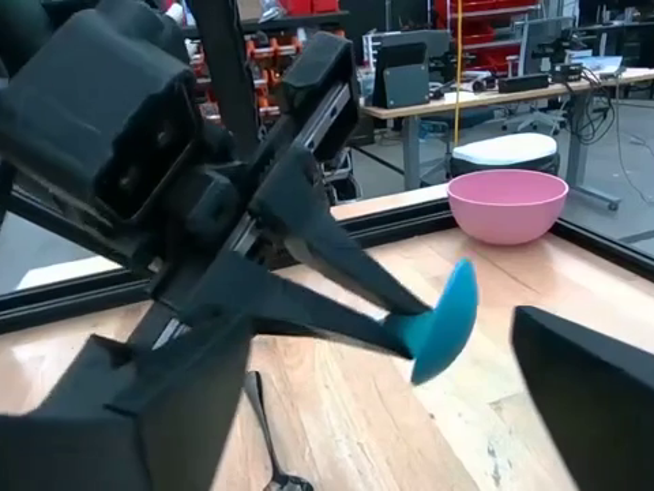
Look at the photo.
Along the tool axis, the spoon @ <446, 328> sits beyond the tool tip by 1.4 centimeters.
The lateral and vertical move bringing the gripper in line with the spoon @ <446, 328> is 2.1 centimeters right and 1.0 centimeters down.
